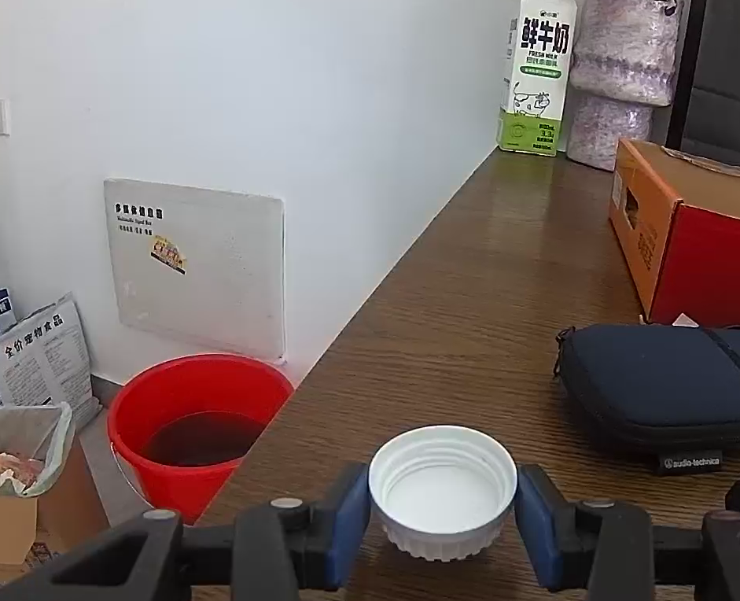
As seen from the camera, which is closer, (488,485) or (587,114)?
(488,485)

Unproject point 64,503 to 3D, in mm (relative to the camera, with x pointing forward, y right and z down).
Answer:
(757, -465, 290)

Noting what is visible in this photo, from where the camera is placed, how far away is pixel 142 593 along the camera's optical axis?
0.227 feet

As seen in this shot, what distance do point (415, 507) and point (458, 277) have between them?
0.218 metres

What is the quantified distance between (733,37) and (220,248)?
89.4cm

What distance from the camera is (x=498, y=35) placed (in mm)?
759

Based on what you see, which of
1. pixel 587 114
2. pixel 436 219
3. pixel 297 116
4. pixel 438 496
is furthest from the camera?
pixel 297 116

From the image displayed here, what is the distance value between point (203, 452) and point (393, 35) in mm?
755

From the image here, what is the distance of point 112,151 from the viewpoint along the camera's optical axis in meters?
1.073

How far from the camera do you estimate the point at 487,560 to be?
0.162m

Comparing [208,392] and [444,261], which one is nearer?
[444,261]

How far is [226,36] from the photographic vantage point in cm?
89.8

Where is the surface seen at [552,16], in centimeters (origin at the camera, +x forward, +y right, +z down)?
(64.1, 21.4, -35.4)

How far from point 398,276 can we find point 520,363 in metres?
0.105

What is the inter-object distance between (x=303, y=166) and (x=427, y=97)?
236 mm

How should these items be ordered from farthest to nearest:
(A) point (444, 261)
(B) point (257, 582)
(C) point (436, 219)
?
1. (C) point (436, 219)
2. (A) point (444, 261)
3. (B) point (257, 582)

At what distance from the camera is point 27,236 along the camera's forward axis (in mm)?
1266

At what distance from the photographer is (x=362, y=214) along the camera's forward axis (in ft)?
3.102

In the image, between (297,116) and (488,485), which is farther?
(297,116)

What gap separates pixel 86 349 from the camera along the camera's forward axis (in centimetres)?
132.1

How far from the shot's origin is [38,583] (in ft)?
0.219

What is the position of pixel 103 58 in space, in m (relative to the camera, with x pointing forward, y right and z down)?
(0.999, -0.532, -0.472)

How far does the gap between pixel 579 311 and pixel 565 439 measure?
0.121m
